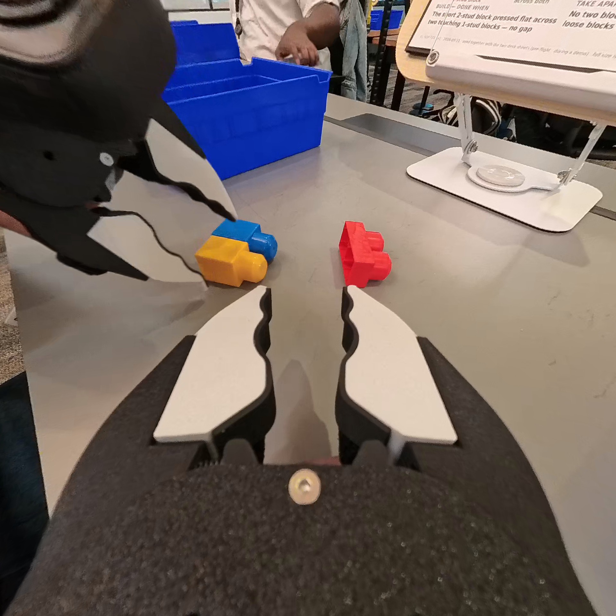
Of the white stand near 506,186 and pixel 302,512, which one is farther from the camera?
=> white stand near 506,186
Is the distance from the camera to the blue bin near 246,123 smaller than the distance from the camera to the printed sheet near 520,30?
=> No.
Need to know how much deeper the table near 466,316 is than pixel 430,358. I need it in mm. Just the number.
=> 141
Say which is more distant from the camera: pixel 366,191 or pixel 104,173.
=> pixel 366,191
how much deeper in the frame is pixel 182,103 than pixel 362,316
I need it in mm. Just the number.
=> 190
Determine whether pixel 356,263 is positioned at a distance of less than 500 mm from the camera.
=> Yes.
